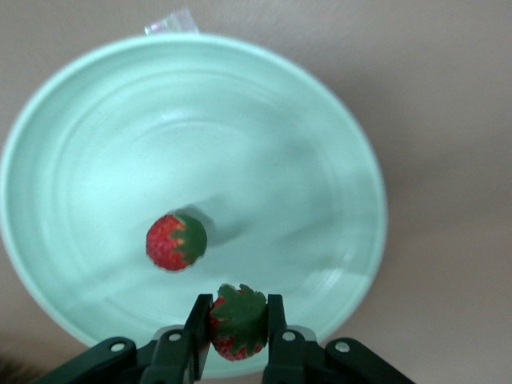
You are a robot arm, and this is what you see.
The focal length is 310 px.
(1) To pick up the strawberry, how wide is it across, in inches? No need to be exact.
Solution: 1
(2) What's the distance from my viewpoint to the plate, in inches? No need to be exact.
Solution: 6
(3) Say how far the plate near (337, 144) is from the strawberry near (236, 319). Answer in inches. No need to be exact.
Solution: 4
